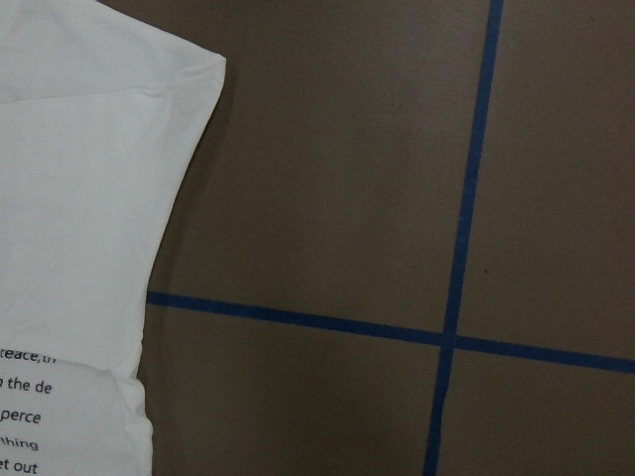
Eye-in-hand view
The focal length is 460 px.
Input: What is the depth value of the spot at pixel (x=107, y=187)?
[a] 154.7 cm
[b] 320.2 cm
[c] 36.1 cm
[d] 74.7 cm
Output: c
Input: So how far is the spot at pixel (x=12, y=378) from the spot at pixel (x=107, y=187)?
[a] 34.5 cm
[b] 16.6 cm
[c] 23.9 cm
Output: b
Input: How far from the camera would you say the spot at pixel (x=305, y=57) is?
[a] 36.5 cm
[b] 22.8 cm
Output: a
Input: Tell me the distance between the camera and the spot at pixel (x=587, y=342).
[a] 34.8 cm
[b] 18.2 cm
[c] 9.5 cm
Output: a
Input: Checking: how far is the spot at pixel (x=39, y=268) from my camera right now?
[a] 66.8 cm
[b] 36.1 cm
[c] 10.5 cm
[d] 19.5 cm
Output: b
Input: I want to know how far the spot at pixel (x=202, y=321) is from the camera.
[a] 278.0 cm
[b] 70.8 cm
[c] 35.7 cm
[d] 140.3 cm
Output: c
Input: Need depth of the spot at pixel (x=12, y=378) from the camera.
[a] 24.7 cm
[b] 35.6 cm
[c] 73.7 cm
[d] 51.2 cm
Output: b
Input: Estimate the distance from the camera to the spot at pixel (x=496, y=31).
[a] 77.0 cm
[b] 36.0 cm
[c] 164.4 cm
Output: b
